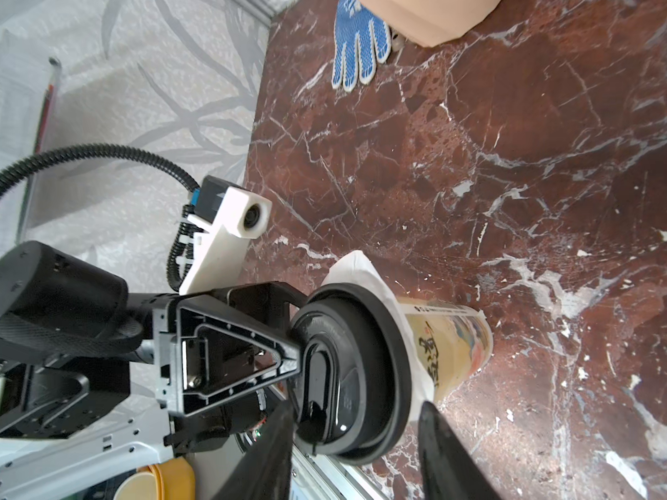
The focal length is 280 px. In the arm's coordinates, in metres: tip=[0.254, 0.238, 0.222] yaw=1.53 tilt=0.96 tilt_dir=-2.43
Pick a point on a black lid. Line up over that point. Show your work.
Black lid: pixel (351, 372)
Spot straight below the gripper: (430, 383)
Error right in the picture ~ -0.029 m
Error up in the picture ~ 0.004 m
Picture right, in the arm's axes = (cos(yaw), sin(yaw)) = (cos(1.53), sin(1.53)) = (0.041, 0.999)
Picture up, in the arm's axes = (-sin(yaw), cos(yaw)) = (-0.999, 0.041)
Move = error right * picture right + error up * picture up = -0.029 * (0.041, 0.999) + 0.004 * (-0.999, 0.041) = (-0.005, -0.029) m
Goal = tip + move = (0.254, 0.238) + (-0.005, -0.029) = (0.249, 0.209) m
Length of the move = sqrt((-0.005)**2 + (-0.029)**2) = 0.029 m
Lined up already (within 0.02 m)? 0.029 >= 0.02, so no
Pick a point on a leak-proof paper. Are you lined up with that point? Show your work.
Leak-proof paper: pixel (351, 263)
Spot straight below the gripper: (430, 383)
Error right in the picture ~ -0.048 m
Error up in the picture ~ 0.056 m
Picture right, in the arm's axes = (cos(yaw), sin(yaw)) = (cos(1.53), sin(1.53)) = (0.041, 0.999)
Picture up, in the arm's axes = (-sin(yaw), cos(yaw)) = (-0.999, 0.041)
Move = error right * picture right + error up * picture up = -0.048 * (0.041, 0.999) + 0.056 * (-0.999, 0.041) = (-0.058, -0.046) m
Goal = tip + move = (0.254, 0.238) + (-0.058, -0.046) = (0.196, 0.192) m
Length of the move = sqrt((-0.058)**2 + (-0.046)**2) = 0.074 m
Lined up (within 0.02 m)? 0.074 >= 0.02, so no
